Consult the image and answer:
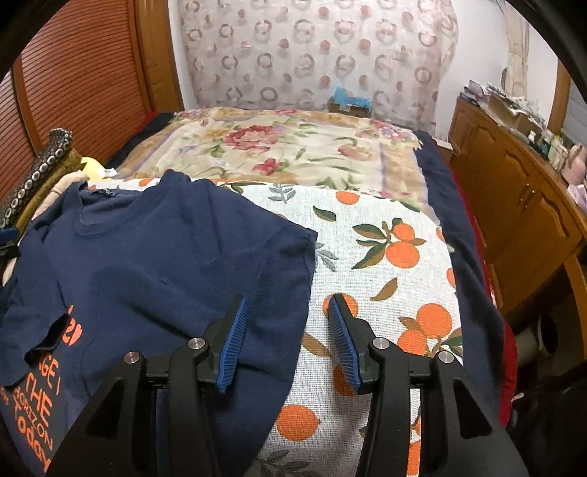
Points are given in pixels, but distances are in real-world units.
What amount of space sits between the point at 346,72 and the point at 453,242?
1.578 m

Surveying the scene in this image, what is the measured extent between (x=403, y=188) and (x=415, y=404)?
0.709 m

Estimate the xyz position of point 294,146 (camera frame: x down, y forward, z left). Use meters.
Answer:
(-0.386, 0.844, -0.030)

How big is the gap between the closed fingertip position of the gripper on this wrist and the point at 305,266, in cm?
2.7

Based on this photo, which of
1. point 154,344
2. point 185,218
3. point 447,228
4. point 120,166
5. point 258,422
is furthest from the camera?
point 120,166

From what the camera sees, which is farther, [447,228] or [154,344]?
[447,228]

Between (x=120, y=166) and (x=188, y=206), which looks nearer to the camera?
(x=188, y=206)

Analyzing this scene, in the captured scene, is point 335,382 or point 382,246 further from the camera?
point 382,246

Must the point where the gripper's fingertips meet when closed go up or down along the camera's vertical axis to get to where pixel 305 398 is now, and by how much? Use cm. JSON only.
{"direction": "down", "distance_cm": 4.3}

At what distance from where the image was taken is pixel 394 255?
15.0 cm

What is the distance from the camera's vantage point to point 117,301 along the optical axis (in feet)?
0.414

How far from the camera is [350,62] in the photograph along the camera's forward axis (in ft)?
4.157

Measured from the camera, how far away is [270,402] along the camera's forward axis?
3.57 inches

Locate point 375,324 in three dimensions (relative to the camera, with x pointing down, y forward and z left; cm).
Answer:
(4.8, 12.1, -5.2)

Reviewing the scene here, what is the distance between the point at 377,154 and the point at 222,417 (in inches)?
36.71

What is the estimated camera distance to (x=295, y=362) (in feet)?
0.339

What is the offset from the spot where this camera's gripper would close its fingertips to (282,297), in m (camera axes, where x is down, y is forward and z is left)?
(-0.006, -0.004, 0.004)

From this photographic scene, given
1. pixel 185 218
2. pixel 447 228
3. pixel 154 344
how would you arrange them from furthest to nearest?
pixel 447 228 → pixel 185 218 → pixel 154 344

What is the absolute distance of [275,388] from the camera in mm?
95

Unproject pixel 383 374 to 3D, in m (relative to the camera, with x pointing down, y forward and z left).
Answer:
(0.044, 0.061, -0.032)

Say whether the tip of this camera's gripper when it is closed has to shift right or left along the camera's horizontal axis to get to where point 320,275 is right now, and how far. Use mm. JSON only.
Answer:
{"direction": "right", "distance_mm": 21}

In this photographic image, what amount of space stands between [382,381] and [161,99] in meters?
2.226

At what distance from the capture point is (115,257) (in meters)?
0.154

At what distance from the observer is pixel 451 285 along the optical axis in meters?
0.129

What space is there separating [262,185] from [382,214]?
4.40 inches

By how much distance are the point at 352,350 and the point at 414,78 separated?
1.953 metres

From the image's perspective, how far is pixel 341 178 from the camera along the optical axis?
2.238 feet
